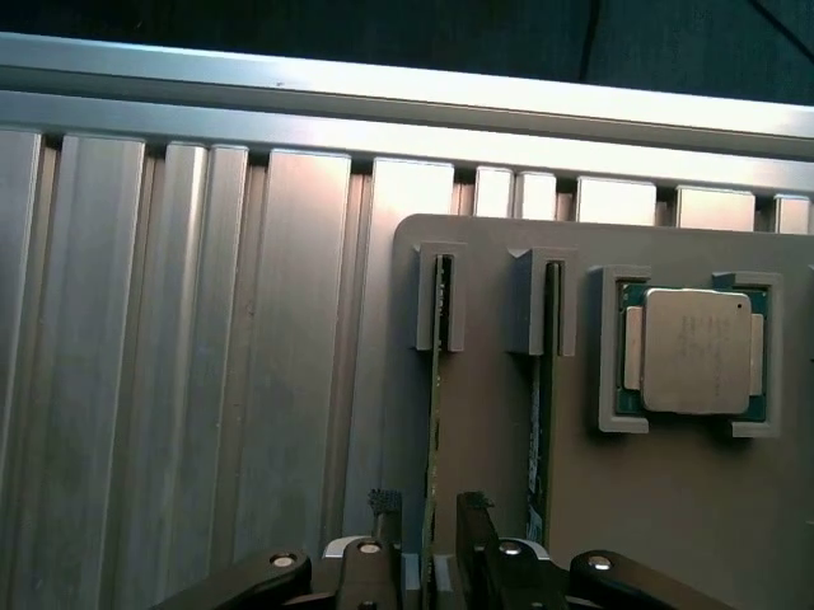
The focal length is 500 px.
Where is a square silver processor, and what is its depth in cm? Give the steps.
Pixel: (696, 356)
Endpoints: (695, 414), (698, 290)
Size in pixels = √((698 − 695)² + (414 − 290)²) = 124 px
Actual size ≈ 4.2 cm
Depth = focal length × actual size ÷ size in pixels = 500 × 4.2 ÷ 124 = 16.9 cm
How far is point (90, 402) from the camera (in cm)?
18.7
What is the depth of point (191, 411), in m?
0.188
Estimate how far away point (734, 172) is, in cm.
19.8
